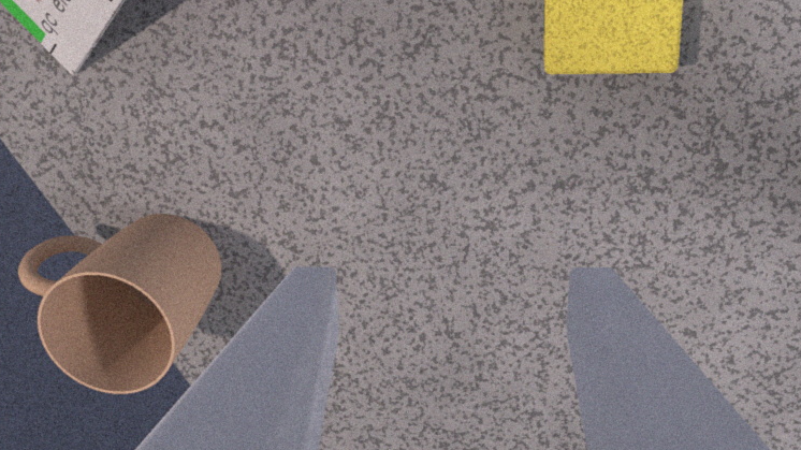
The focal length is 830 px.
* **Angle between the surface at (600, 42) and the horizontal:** 0°
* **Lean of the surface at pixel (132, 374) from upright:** 1°
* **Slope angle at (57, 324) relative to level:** 89°
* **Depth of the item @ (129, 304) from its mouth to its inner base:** 8.6 centimeters
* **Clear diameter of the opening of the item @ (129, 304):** 7.6 centimeters
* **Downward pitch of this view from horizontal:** 65°
